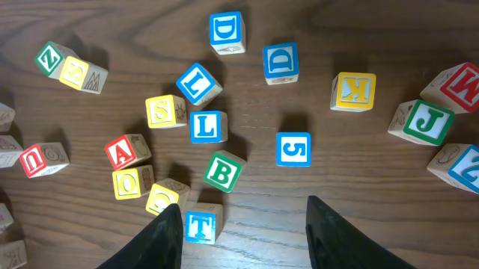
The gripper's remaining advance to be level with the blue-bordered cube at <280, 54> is 15.6 centimetres.
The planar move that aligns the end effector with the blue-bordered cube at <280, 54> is 3.8 centimetres right and 4.5 centimetres up.
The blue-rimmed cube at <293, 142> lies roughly 13.3 centimetres from the fingertips.
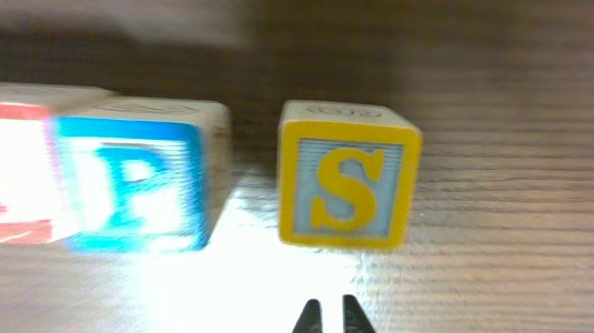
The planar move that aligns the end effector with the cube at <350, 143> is 0.6 centimetres right and 4.9 centimetres up.
